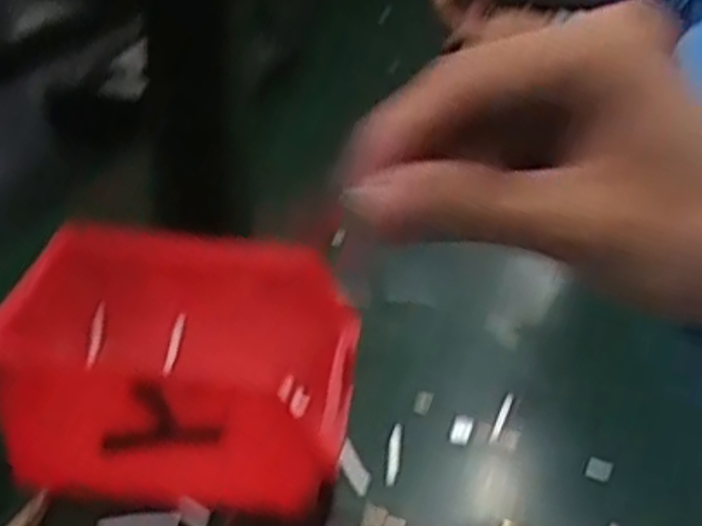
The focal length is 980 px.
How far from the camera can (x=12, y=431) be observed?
38.3cm

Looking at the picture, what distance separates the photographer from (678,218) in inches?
9.06

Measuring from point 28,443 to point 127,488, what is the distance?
0.139 feet

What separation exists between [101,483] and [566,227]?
0.790 feet

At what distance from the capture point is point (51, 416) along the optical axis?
0.380 meters

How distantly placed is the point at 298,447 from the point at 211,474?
41 mm

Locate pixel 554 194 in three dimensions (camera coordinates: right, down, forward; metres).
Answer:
(0.048, -0.016, 0.231)

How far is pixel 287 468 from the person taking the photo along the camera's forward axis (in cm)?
37.2

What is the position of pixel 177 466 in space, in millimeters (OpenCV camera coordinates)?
(-69, 80, 385)

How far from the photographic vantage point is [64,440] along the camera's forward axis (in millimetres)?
384

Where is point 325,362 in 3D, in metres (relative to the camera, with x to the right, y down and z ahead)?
(-0.011, 0.045, 0.446)

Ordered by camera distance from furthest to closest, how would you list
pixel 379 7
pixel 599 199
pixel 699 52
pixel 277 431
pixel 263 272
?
pixel 379 7
pixel 699 52
pixel 263 272
pixel 277 431
pixel 599 199

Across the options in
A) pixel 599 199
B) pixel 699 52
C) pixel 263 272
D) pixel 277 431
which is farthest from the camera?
pixel 699 52

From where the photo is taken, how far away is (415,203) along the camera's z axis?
0.228 m

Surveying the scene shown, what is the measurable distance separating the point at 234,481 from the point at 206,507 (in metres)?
0.020

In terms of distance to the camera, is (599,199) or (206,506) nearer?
(599,199)

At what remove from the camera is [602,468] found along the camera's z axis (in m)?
0.435

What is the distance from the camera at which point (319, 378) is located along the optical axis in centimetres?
44.8

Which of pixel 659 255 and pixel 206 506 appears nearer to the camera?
pixel 659 255

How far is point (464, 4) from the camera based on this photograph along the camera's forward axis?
956 mm

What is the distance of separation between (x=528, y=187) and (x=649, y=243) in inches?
1.23

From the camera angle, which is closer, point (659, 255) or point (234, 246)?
point (659, 255)
